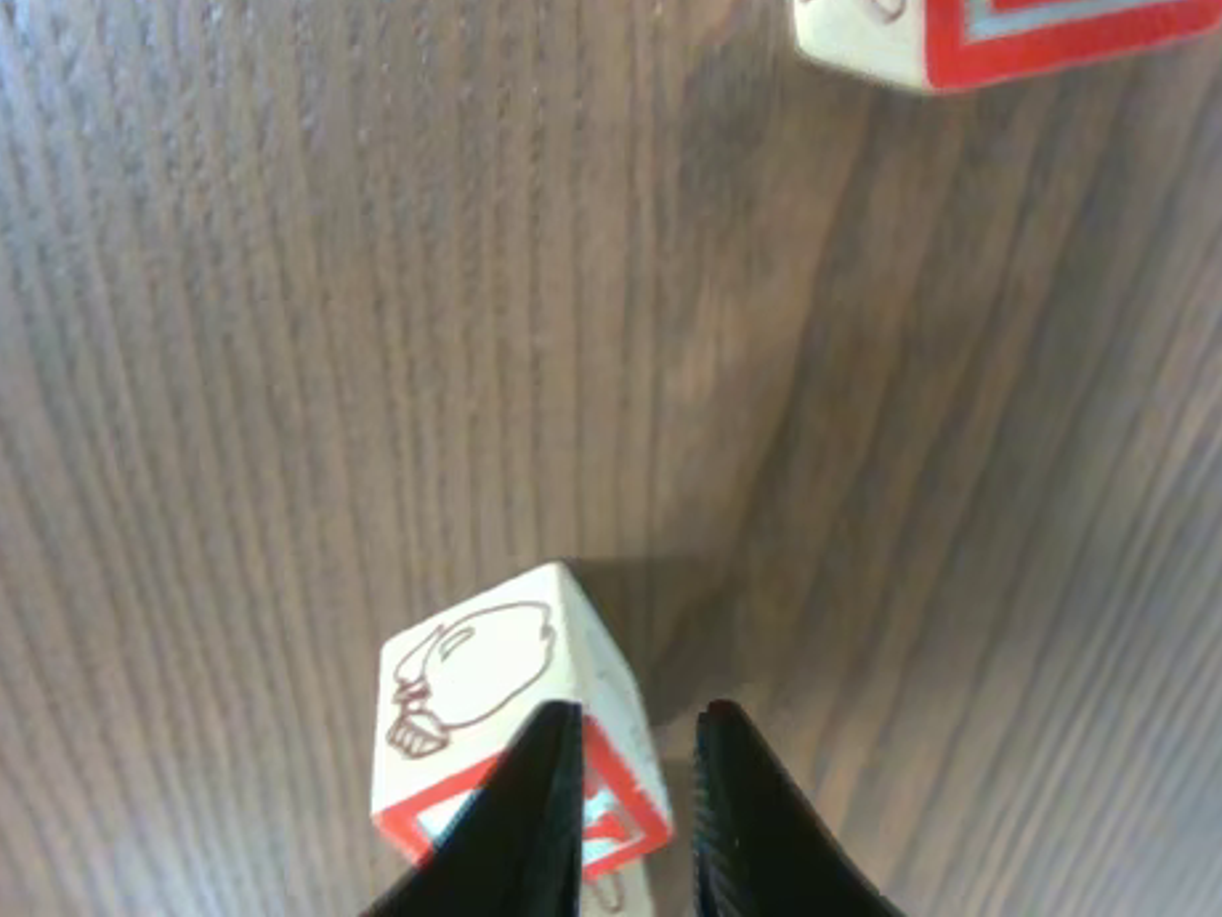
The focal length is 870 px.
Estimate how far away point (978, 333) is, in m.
0.123
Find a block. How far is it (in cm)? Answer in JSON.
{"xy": [928, 25], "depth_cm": 7.1}
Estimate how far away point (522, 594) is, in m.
0.123
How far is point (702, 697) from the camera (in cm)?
14.8
